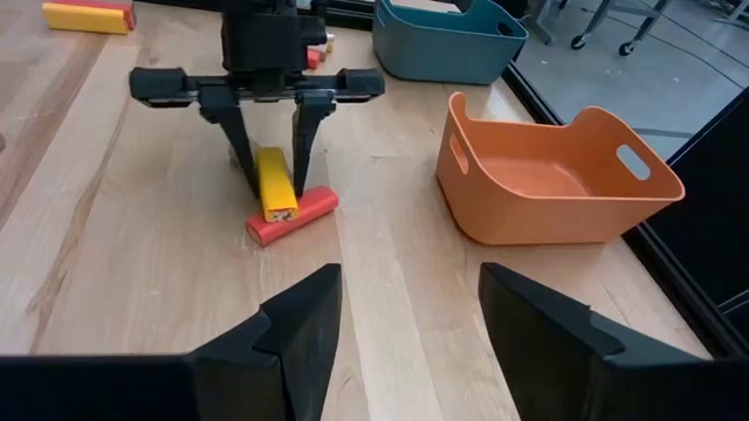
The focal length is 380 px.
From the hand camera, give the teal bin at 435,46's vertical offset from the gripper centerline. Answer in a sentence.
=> In the eye-in-hand camera, the up/down gap between the gripper's aim and the teal bin at 435,46 is 8.5 cm up.
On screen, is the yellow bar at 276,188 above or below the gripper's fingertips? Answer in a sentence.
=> The yellow bar at 276,188 appears above the gripper's fingertips in the picture.
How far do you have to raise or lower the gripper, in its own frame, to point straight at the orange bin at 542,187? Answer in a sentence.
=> For the arm to point straight at the orange bin at 542,187, its up/down shift in the end effector's frame is 6.4 cm down.
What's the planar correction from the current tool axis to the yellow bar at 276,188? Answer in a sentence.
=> The alignment correction needed for the yellow bar at 276,188 in the end effector's frame is 8.9 cm to the left and 3.1 cm down.
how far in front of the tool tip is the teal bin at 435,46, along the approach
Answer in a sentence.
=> The gripper's remaining advance to be level with the teal bin at 435,46 is 42.6 cm.
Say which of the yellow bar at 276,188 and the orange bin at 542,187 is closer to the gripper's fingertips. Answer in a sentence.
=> Comparing the yellow bar at 276,188 with the orange bin at 542,187, the fingertips are nearer to the yellow bar.
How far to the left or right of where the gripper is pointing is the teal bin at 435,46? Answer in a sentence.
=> The left-right offset of the teal bin at 435,46 with respect to the end effector is 6.3 cm to the right.
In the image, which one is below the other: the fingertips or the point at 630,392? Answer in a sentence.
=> In the image, the point at 630,392 is below the fingertips.
